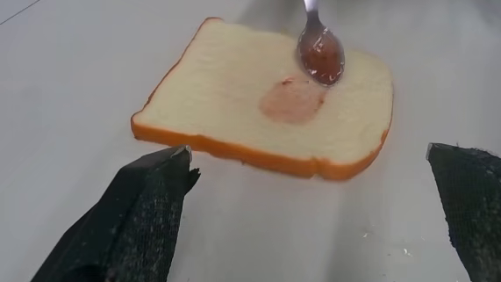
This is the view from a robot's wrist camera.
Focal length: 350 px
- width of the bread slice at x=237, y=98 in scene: 14.0 centimetres
